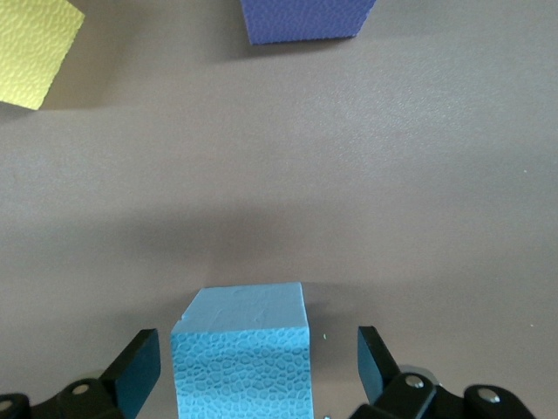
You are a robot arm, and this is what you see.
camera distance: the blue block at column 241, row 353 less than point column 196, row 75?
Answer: Yep
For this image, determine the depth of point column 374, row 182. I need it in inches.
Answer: It's roughly 8 in from the lens.
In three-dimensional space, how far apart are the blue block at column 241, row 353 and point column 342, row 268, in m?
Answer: Roughly 0.08 m in a straight line.
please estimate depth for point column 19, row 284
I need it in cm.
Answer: Approximately 20 cm.
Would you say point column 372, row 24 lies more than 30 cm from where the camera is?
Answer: Nope
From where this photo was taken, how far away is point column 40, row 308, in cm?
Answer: Roughly 20 cm from the viewpoint.
